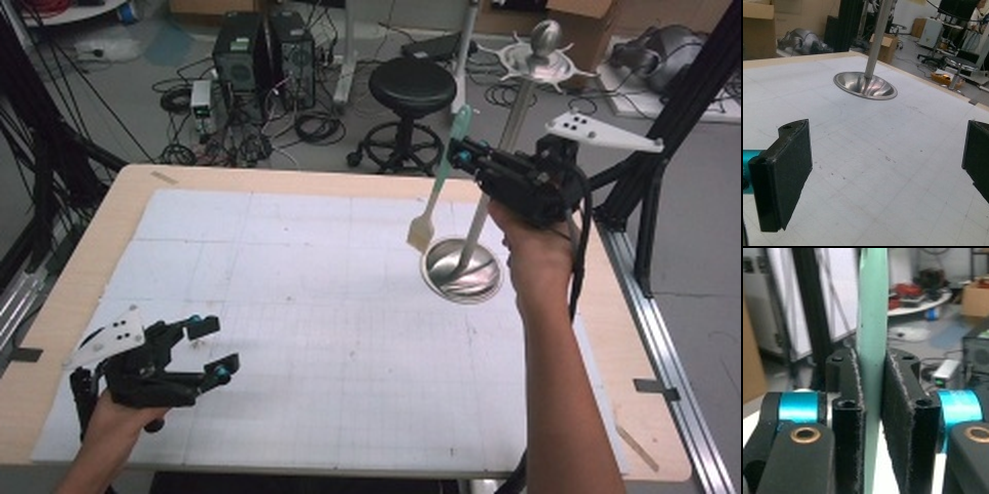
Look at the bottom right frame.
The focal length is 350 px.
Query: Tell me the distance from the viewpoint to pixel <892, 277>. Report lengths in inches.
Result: 128.6 in
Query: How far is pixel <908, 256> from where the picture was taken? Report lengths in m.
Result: 3.318 m
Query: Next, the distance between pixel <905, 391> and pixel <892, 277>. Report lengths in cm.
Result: 330.4 cm
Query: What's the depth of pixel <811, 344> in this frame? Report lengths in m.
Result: 1.571 m
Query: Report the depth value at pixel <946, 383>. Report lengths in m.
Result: 1.915 m
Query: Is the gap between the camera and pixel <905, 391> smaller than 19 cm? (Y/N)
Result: Y
